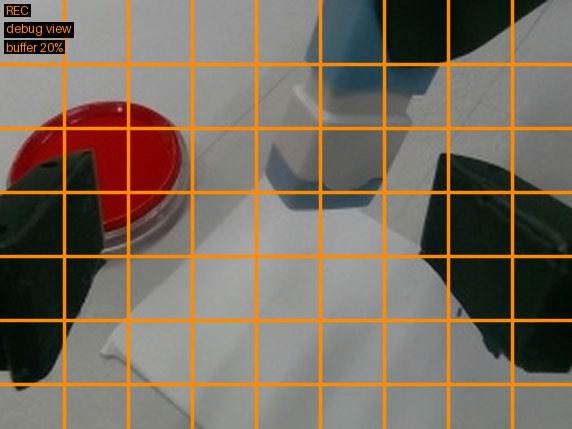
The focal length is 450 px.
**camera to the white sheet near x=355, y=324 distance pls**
About 169 mm.

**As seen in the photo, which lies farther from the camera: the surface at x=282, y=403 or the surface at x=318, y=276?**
The surface at x=318, y=276.

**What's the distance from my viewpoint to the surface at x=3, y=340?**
About 67 mm.

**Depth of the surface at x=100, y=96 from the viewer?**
About 234 mm.

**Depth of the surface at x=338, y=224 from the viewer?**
About 194 mm.

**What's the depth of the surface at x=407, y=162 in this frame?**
About 216 mm.

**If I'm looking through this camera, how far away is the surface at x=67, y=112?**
About 202 mm.

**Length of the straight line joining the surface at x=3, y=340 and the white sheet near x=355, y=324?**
About 125 mm.

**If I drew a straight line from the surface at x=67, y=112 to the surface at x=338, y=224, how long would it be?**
About 136 mm.

